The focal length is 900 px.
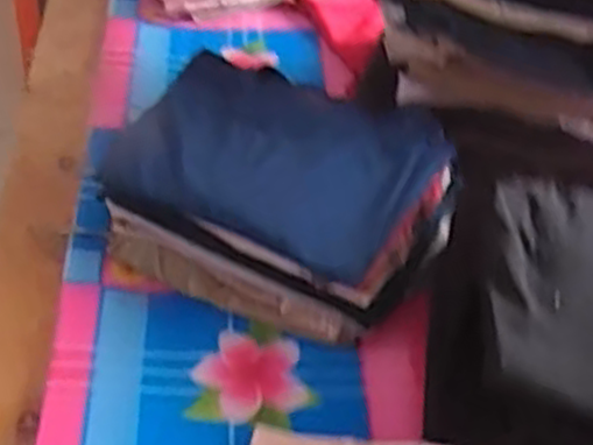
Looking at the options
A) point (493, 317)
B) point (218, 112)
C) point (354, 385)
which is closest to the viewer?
point (493, 317)

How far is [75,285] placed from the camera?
0.852 m

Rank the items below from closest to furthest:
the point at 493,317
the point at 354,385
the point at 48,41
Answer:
the point at 493,317 < the point at 354,385 < the point at 48,41

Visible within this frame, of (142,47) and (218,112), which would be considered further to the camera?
(142,47)

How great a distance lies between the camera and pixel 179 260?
2.865 ft

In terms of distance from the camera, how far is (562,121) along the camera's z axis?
2.959 feet

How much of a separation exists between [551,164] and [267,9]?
469 millimetres

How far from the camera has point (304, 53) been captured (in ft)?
3.891

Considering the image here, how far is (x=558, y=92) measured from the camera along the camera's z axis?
884 mm

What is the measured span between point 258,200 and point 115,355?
0.195 m

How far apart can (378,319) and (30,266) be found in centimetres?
34.9

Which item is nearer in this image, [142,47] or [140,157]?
[140,157]

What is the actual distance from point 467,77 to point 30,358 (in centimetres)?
49.9

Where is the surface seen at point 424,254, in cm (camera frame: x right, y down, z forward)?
(12.5, 3.1, 88.8)

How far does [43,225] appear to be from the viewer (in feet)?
2.998

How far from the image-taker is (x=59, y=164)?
95.9 centimetres

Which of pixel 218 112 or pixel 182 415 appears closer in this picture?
pixel 182 415

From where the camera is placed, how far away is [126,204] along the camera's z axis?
87.3 cm

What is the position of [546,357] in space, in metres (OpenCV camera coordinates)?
(0.193, 0.104, 0.703)

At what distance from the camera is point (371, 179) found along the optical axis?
0.870 m

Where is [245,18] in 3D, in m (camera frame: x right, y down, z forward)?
(-0.071, -0.280, 1.226)

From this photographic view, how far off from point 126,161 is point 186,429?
0.282 m

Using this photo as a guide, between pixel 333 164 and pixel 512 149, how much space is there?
0.710ft
